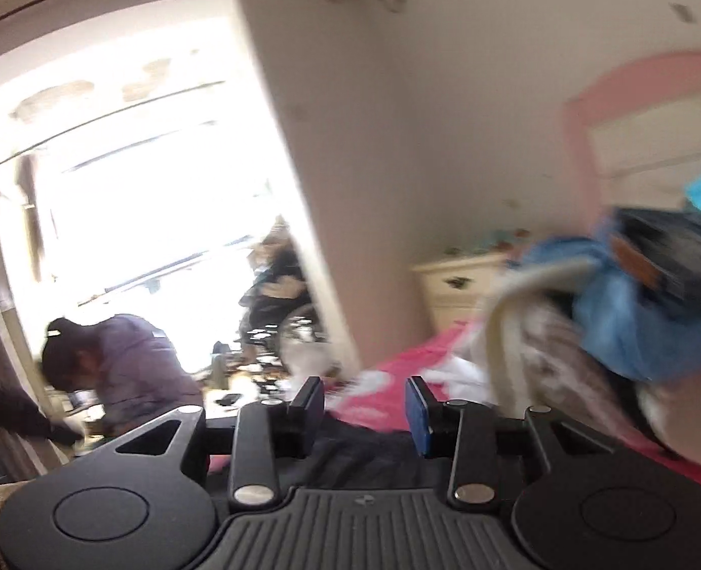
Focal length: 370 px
Prompt: distance from camera to the point at (430,337)? Use metres.
Response: about 1.81 m

Prompt: So how far away from us is the point at (453,243) in this picture? Use metres.
Response: about 1.90 m

Prompt: 0.7 m — is the point at (333,82) closer than that to the camera?
Response: no

Prompt: Camera-to-point at (101,393) range? Use metres.
Response: about 1.01 m

Prompt: Can you see whether the point at (143,124) or the point at (434,421) is farther from the camera?
Response: the point at (143,124)

